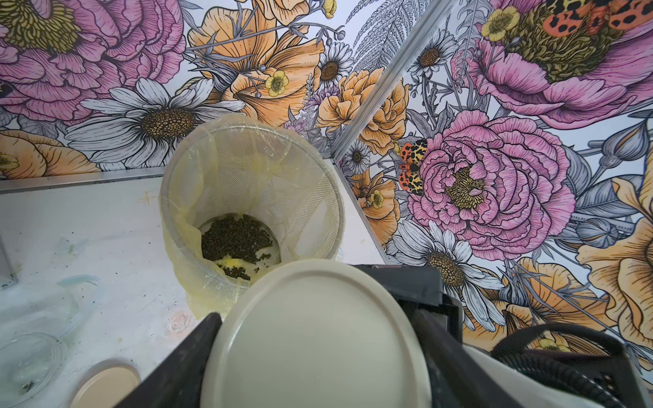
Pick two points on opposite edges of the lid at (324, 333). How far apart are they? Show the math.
Actual size ≈ 7.5 cm
Opposite edges: (218, 333), (414, 333)
Apparent size = 414 − 218 = 196 px
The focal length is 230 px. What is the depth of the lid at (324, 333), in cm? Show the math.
Distance from the camera = focal length × actual size ÷ apparent size = 230 × 7.5 ÷ 196 = 8.8 cm
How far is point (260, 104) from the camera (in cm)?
58.0
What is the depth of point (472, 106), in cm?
55.6
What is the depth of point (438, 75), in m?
0.605
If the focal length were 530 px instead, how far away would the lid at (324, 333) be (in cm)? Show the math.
Distance from the camera = focal length × actual size ÷ apparent size = 530 × 7.5 ÷ 196 = 20.3 cm
